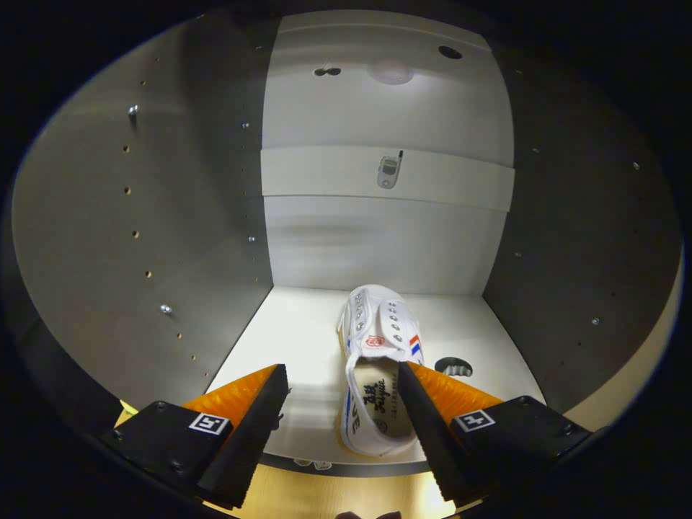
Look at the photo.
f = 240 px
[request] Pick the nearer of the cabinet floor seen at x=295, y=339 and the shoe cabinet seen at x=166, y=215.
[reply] The shoe cabinet is closer.
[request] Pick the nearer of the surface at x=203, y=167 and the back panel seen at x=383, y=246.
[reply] The surface at x=203, y=167 is closer.
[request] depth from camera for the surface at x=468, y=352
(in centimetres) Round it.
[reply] I'd estimate 23 cm.
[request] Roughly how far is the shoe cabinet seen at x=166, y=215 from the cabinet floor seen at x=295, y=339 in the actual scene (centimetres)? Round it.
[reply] About 20 cm.
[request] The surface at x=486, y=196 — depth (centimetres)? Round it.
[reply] Depth: 27 cm.
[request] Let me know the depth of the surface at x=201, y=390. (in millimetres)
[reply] The depth is 158 mm.
